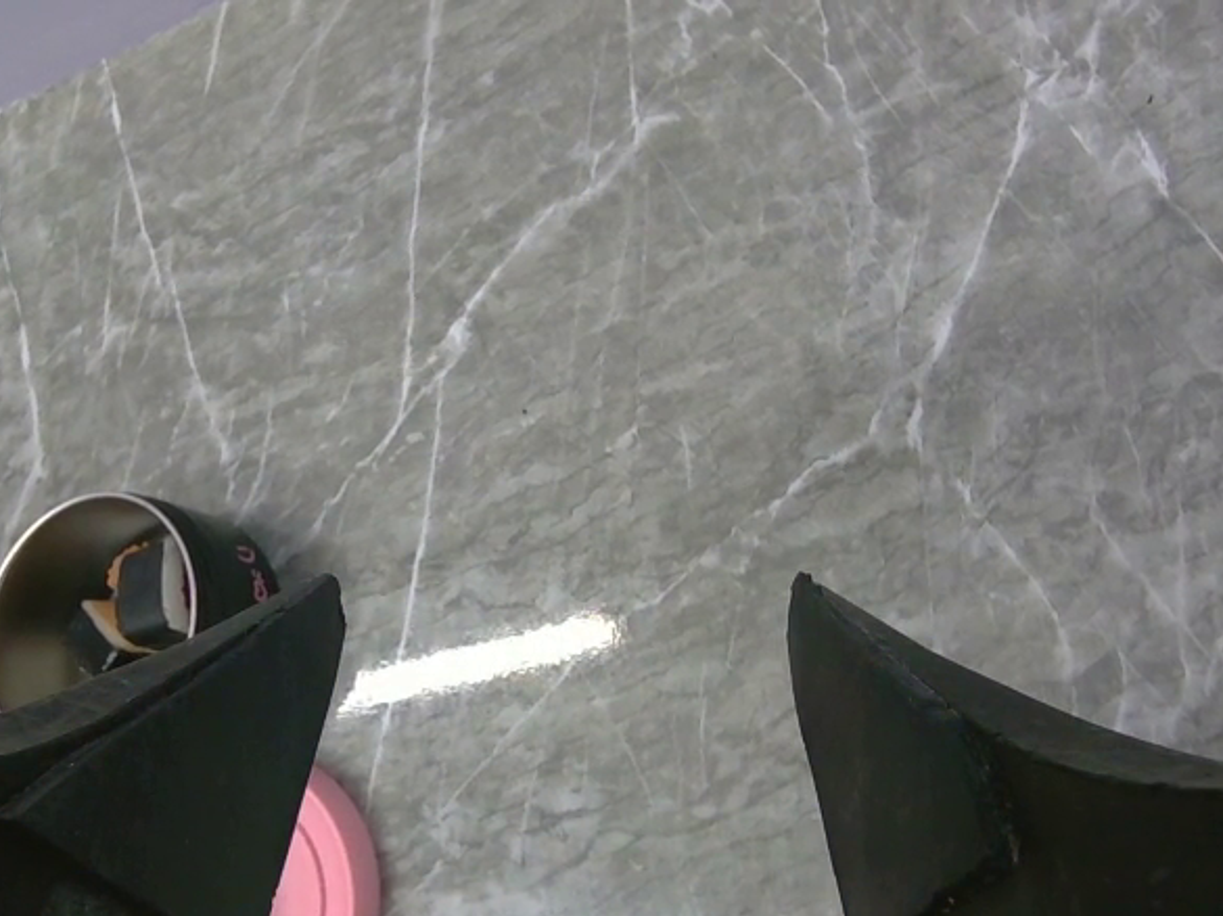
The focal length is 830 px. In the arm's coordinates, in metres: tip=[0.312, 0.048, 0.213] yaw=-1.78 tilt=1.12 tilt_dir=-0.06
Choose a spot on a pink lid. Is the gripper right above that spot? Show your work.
Pink lid: at (322, 900)
Going straight down, the gripper lands at: (726, 647)
Error right in the picture ≈ -0.171 m
Error up in the picture ≈ -0.106 m
Picture right, in the arm's axes = (cos(yaw), sin(yaw)) = (cos(-1.78), sin(-1.78)) = (-0.208, -0.978)
Picture up, in the arm's axes = (-sin(yaw), cos(yaw)) = (0.978, -0.208)
Move = error right * picture right + error up * picture up = -0.171 * (-0.208, -0.978) + (-0.106) * (0.978, -0.208) = (-0.068, 0.189) m
Target = tip + move = (0.312, 0.048) + (-0.068, 0.189) = (0.244, 0.237) m
Distance to move = sqrt((-0.068)^2 + 0.189^2) = 0.201 m
Lined up (within 0.02 m)? 0.201 >= 0.02, so no
